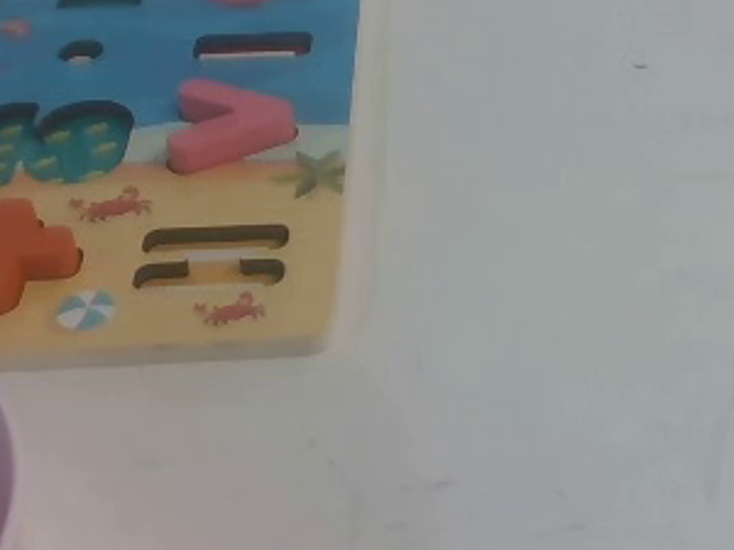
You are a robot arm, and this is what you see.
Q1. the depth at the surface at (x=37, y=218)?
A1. 15.0 inches

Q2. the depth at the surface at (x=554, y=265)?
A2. 14.0 inches

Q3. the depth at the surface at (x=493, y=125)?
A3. 15.9 inches

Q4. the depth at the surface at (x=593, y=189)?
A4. 14.9 inches

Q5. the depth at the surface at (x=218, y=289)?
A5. 14.1 inches

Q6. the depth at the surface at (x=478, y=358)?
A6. 13.1 inches

